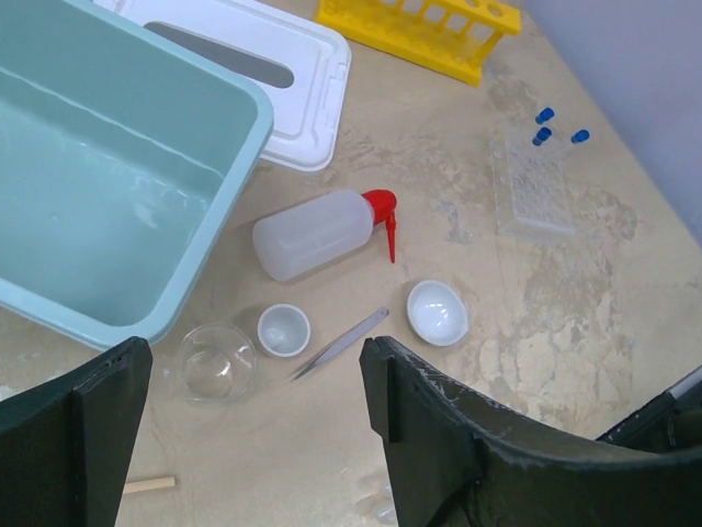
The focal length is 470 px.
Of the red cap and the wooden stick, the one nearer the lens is the wooden stick.
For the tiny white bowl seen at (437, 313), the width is 2.2 in.
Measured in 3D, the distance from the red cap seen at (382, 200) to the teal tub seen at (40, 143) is 12.9 in.
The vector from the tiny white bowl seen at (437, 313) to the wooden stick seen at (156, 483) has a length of 11.6 in.
